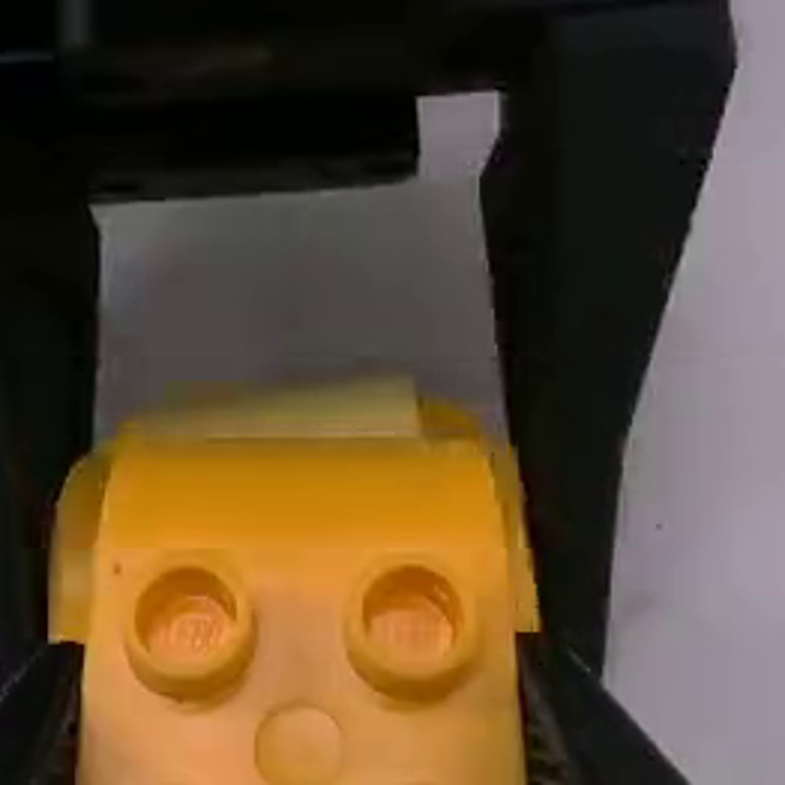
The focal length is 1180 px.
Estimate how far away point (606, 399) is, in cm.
12.5
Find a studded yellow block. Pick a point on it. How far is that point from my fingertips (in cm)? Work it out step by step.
Where the fingertips would meet: at (314, 705), depth ≈ 9.5 cm
Studded yellow block: at (292, 588), depth ≈ 8.8 cm
Forward = object depth − fingertip depth = 8.8 − 9.5 = -0.7 cm
Right of the fingertips ≈ -0.2 cm
Down from the fingertips ≈ -1.1 cm
Total distance = √(forward² + right² + down²) = √((-0.7)² + (-0.2)² + (-1.1)²) = 1.3 cm
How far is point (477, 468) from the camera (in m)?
0.097
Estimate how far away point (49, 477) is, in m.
0.139
